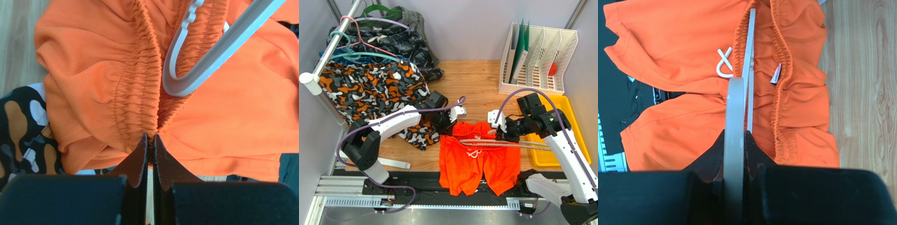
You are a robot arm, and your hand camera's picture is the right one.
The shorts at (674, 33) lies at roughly 31.6 centimeters from the camera.
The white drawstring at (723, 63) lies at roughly 33.6 centimeters from the camera.
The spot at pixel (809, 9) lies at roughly 30.7 centimeters from the camera.
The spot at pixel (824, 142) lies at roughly 35.6 centimeters from the camera.
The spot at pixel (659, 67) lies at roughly 32.0 centimeters from the camera.
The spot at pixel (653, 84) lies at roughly 32.4 centimeters from the camera.
